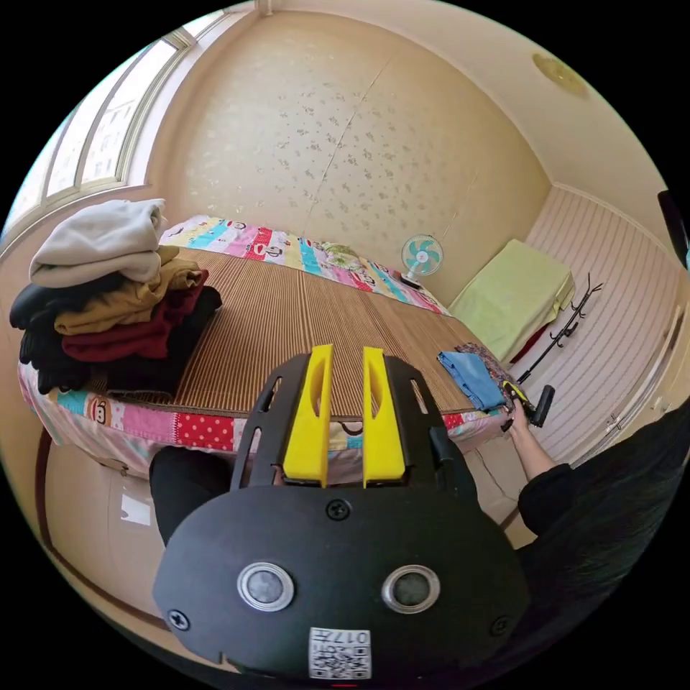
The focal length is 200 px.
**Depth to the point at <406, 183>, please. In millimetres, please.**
1536 mm

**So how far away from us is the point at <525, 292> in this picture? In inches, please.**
73.5 in

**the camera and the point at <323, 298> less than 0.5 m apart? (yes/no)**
No

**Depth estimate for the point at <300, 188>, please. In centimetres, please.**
143.0 cm

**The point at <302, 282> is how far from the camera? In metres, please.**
1.046 m

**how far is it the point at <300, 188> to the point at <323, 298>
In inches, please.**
51.2 in

